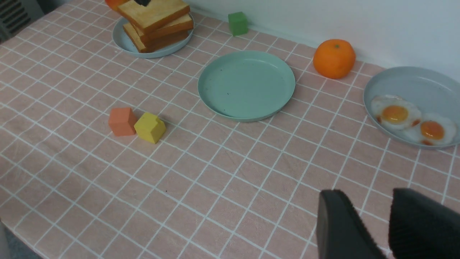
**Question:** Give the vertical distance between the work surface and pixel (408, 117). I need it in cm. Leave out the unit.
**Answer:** 1.6

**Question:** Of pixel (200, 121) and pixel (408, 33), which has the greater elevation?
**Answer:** pixel (408, 33)

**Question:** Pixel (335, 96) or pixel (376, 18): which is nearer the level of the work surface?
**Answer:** pixel (335, 96)

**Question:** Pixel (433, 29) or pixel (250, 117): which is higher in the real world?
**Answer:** pixel (433, 29)

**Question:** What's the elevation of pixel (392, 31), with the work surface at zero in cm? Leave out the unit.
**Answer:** 7.8

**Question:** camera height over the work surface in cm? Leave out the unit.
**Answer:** 44.9

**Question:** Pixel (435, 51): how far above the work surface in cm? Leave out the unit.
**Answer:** 6.1

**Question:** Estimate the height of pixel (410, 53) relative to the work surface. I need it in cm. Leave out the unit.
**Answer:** 4.4

